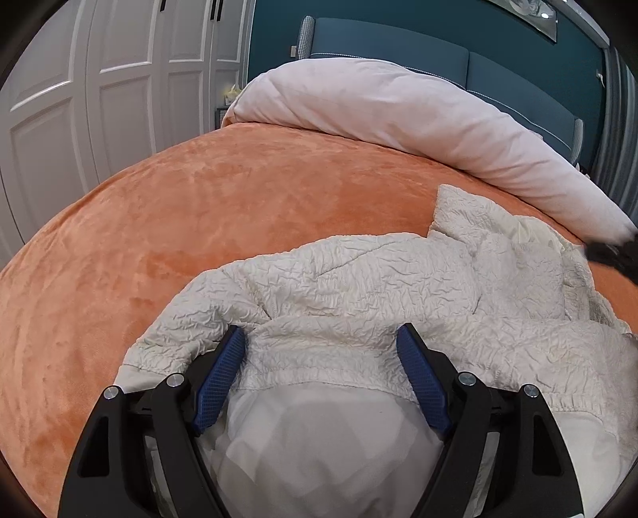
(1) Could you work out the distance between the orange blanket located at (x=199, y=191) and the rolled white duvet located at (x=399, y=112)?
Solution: 46 centimeters
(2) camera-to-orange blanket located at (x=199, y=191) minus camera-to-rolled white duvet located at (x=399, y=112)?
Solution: -21 centimeters
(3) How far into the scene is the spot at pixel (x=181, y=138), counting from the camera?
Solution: 101 centimeters
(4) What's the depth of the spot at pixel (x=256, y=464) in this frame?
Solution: 7 centimeters
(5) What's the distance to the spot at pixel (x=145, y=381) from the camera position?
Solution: 7 centimeters
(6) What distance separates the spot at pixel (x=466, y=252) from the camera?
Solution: 15 centimeters
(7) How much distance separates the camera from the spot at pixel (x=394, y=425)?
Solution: 8 centimeters
